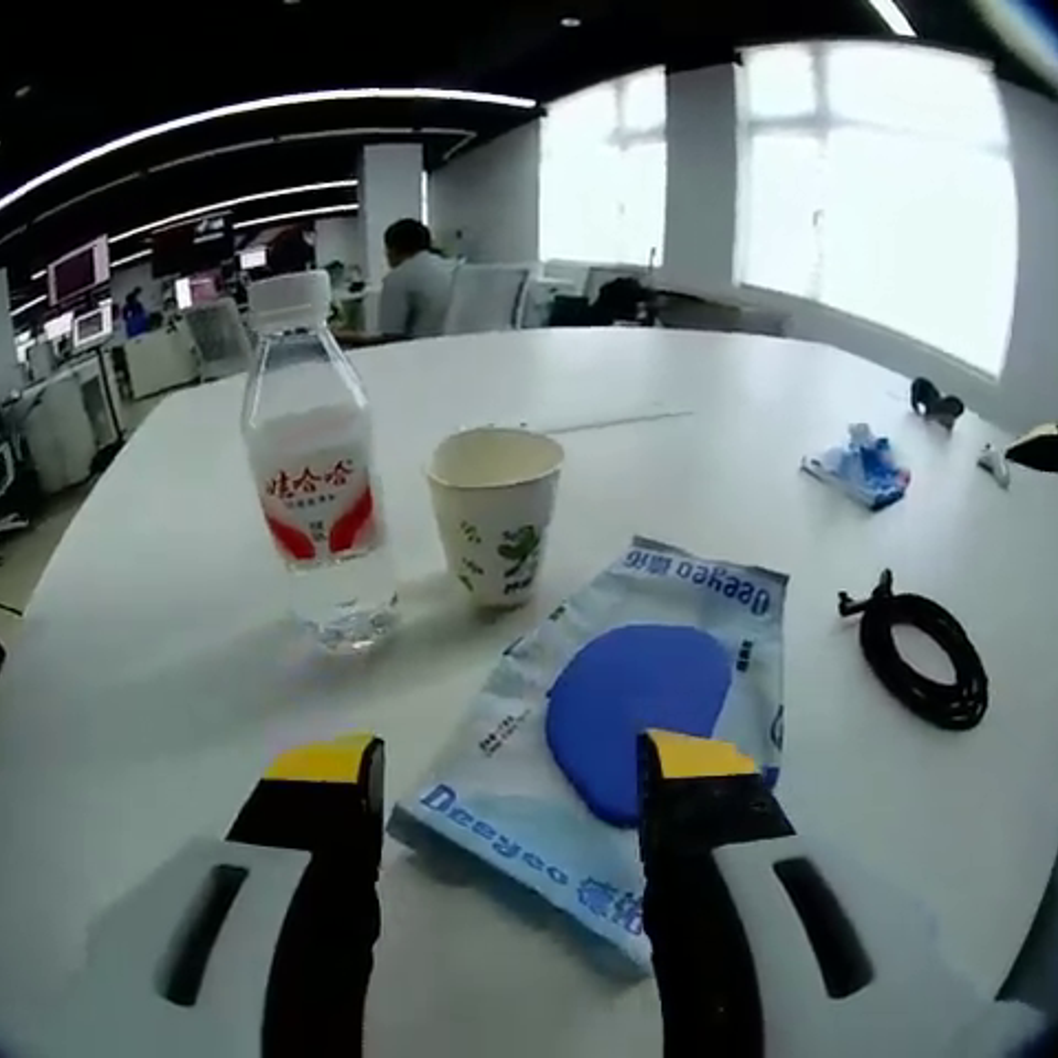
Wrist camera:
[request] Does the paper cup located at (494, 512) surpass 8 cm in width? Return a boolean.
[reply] false
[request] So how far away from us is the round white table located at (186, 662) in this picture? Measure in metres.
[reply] 0.215 m
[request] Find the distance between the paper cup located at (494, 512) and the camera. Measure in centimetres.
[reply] 20.9 cm
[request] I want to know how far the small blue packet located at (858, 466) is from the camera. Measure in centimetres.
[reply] 34.7 cm
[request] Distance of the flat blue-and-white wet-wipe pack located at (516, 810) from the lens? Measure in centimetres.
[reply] 15.0 cm
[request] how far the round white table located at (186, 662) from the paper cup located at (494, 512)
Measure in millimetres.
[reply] 192 mm
